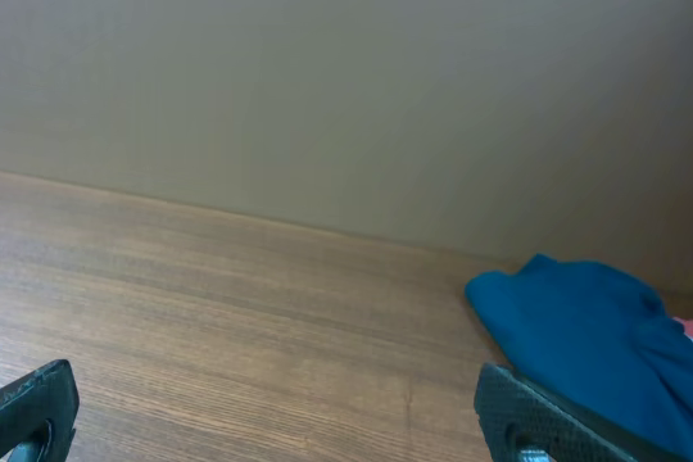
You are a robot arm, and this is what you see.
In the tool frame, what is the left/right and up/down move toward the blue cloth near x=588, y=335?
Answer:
Right by 11.7 inches / down by 7.6 inches.
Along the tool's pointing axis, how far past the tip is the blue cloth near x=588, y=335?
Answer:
Approximately 10.1 inches.
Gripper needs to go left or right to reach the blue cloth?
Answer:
Right.
